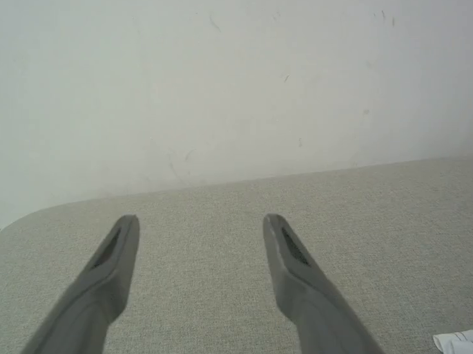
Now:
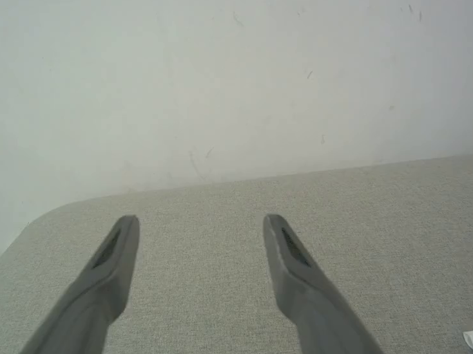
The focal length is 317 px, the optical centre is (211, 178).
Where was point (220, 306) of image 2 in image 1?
[194, 313]
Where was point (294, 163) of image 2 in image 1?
[272, 166]
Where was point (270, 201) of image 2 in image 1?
[247, 205]
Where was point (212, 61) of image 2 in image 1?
[189, 64]
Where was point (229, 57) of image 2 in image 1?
[206, 60]
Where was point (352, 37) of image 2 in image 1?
[328, 42]
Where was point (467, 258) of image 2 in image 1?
[437, 261]
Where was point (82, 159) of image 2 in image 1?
[58, 162]
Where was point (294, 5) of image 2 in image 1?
[270, 9]
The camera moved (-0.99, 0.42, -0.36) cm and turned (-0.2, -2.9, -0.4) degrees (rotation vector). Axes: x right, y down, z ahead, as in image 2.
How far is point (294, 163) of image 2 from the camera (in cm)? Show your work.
Match in image 1: (272, 166)
Lens distortion: small
Corrected for the turn = (272, 166) rotated by (0.2, 2.9, 0.4) degrees = (289, 165)
Shift in x = 289 - 294 = -5 px, too small to triangulate
Estimated depth ≈ 66.1 cm
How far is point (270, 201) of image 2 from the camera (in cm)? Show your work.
Match in image 1: (247, 205)
Lens distortion: small
Corrected for the turn = (247, 205) rotated by (0.2, 2.9, 0.4) degrees = (263, 204)
Shift in x = 263 - 270 = -7 px, too small to triangulate
Estimated depth ≈ 43.9 cm
